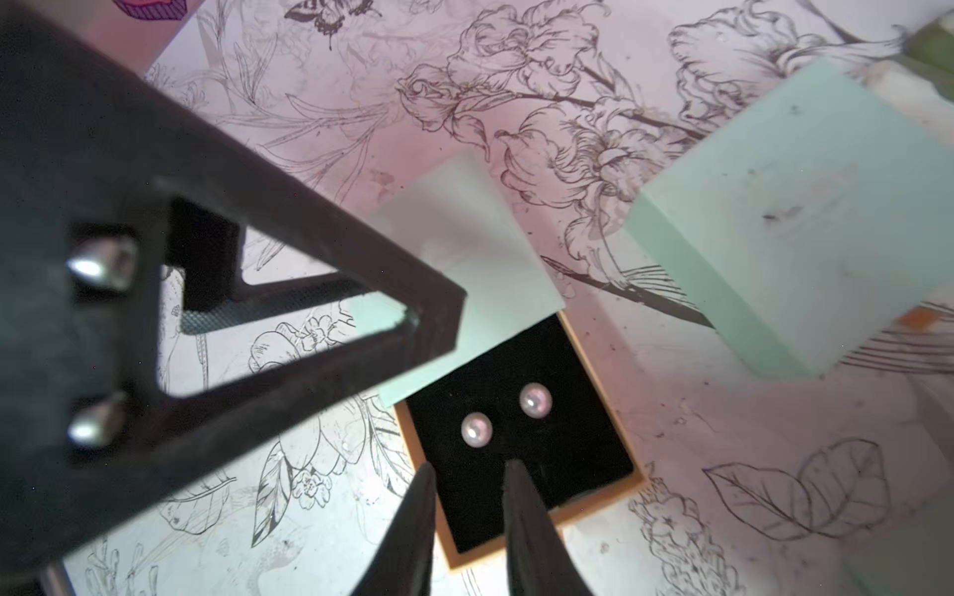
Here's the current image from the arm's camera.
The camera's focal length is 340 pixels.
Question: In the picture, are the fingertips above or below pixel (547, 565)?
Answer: above

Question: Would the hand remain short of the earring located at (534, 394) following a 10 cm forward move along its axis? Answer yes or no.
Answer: no

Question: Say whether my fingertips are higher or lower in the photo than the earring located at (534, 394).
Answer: lower

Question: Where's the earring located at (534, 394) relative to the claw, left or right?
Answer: right

